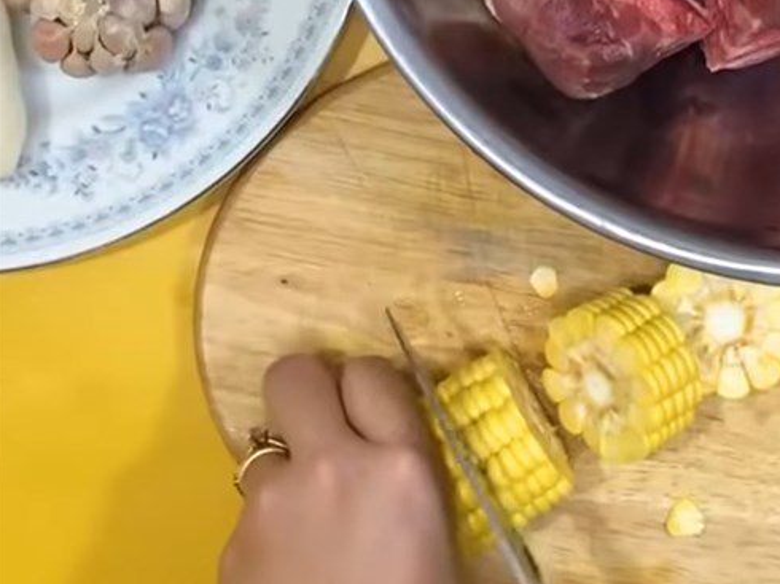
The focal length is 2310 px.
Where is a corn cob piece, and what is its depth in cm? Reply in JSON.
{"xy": [502, 446], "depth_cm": 68.1}
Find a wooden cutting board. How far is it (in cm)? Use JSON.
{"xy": [752, 467], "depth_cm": 70.2}
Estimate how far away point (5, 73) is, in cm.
69.6
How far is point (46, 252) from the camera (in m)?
0.711
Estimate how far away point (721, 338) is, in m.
0.689
